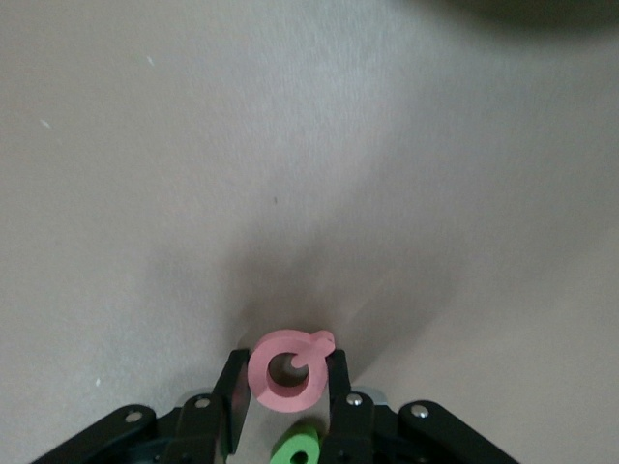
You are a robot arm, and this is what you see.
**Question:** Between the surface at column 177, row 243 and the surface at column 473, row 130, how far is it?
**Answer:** 128 mm

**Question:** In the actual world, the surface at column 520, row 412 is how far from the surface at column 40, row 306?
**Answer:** 211 mm

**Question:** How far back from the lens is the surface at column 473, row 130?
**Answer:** 149 mm

